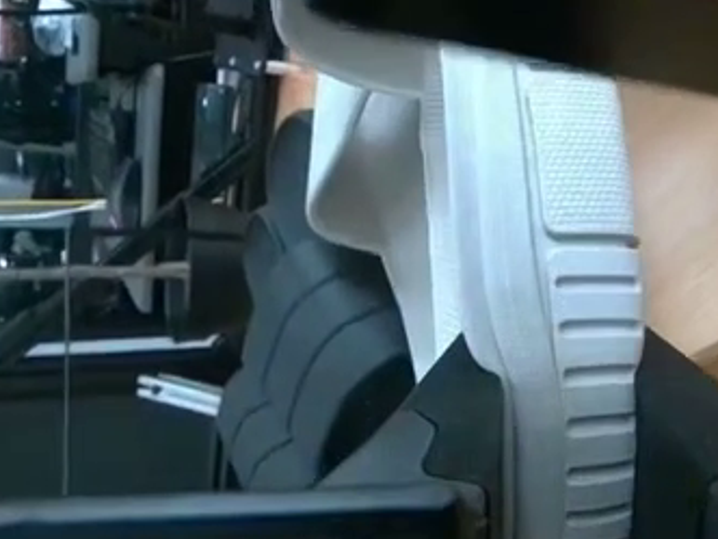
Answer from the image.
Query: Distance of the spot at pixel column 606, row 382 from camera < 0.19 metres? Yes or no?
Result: Yes.
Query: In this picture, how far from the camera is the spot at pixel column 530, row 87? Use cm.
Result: About 8.7 centimetres from the camera.
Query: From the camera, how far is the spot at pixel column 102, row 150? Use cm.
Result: Close to 131.1 centimetres.
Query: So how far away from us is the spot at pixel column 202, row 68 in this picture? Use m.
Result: 1.098 metres or so.
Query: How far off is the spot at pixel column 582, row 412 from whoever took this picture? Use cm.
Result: About 8.0 centimetres.
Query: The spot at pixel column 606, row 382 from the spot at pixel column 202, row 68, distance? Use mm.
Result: roughly 1097 millimetres
